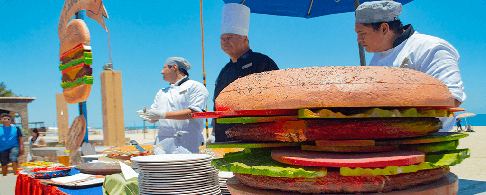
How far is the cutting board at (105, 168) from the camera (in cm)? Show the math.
Edge pixels: (75, 168), (136, 169)
Actual size ≈ 39.0 cm
Apparent size = √((136 − 75)² + (169 − 168)²) = 61 px
Focal length ≈ 310 px
Distance from the camera = focal length × actual size ÷ apparent size = 310 × 39.0 ÷ 61 = 198.2 cm
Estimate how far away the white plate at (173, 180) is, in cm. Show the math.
Edge pixels: (137, 180), (217, 181)
Actual size ≈ 31.0 cm
Apparent size = √((217 − 137)² + (181 − 180)²) = 80 px
Distance from the camera = focal length × actual size ÷ apparent size = 310 × 31.0 ÷ 80 = 120.1 cm
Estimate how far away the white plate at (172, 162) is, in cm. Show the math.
Edge pixels: (133, 161), (211, 161)
Actual size ≈ 30.5 cm
Apparent size = 211 − 133 = 78 px
Distance from the camera = focal length × actual size ÷ apparent size = 310 × 30.5 ÷ 78 = 121.2 cm
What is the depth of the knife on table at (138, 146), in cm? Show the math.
Edge pixels: (130, 140), (144, 151)
Actual size ≈ 12.2 cm
Apparent size = √((144 − 130)² + (151 − 140)²) = 18 px
Distance from the camera = focal length × actual size ÷ apparent size = 310 × 12.2 ÷ 18 = 210.1 cm
